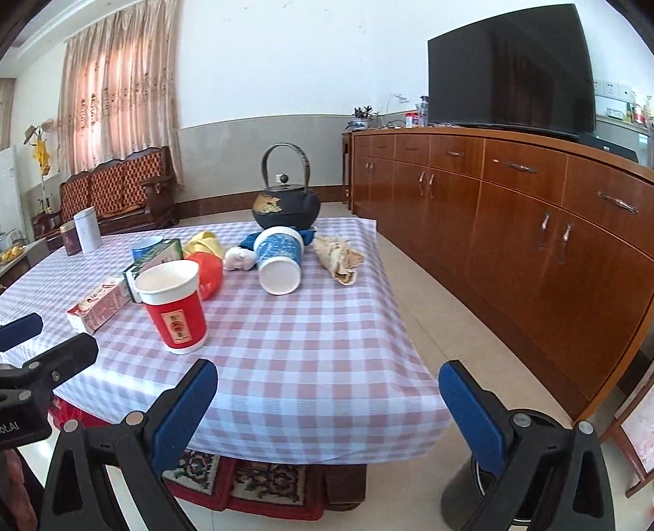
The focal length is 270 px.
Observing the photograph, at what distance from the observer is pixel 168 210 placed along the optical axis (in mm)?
2241

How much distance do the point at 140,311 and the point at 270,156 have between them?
2.569 metres

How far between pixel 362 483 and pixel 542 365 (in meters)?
0.747

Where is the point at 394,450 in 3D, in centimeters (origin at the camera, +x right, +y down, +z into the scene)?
(6.9, 18.5, 21.5)

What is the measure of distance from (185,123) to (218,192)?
34.23 inches

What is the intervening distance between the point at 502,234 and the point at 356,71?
8.286 ft

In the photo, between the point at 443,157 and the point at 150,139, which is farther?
the point at 150,139

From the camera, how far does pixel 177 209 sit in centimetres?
252.8

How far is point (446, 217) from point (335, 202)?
1833 mm

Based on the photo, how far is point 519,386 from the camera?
25.39 inches

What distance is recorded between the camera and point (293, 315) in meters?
0.299

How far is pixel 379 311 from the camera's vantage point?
301mm

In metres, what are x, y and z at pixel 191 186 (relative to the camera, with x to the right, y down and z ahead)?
(-1.431, -0.860, 2.487)

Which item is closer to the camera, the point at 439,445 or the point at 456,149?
the point at 439,445

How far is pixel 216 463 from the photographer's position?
390 millimetres

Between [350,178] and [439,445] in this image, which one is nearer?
[439,445]

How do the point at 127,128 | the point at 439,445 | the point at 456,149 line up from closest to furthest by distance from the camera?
the point at 439,445 < the point at 456,149 < the point at 127,128

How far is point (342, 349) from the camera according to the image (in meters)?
0.245

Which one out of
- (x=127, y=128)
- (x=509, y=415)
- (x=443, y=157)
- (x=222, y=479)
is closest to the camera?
(x=509, y=415)

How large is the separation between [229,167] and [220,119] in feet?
1.775

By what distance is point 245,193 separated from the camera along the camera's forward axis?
2.648 meters

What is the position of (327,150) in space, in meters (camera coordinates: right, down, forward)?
(0.007, -1.222, 2.646)

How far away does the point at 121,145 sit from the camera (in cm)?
201.6
